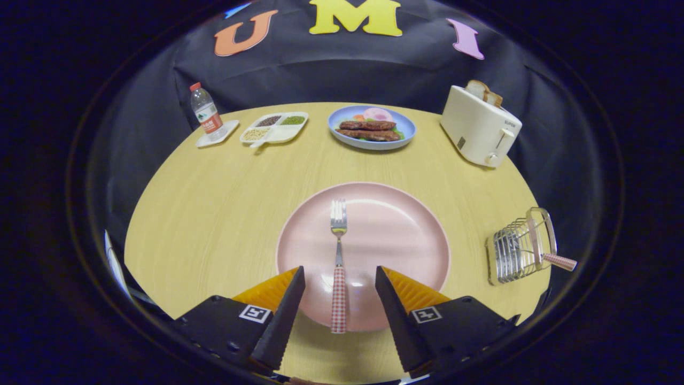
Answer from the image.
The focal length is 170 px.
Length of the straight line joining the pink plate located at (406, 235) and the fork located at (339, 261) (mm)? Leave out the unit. 94
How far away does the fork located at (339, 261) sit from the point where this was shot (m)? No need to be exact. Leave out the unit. 0.18
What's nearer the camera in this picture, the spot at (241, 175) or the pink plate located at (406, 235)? pink plate located at (406, 235)
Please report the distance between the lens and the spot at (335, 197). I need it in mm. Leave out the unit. 233
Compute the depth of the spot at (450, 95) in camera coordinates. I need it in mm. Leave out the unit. 328
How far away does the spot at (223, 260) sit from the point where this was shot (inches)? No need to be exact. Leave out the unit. 7
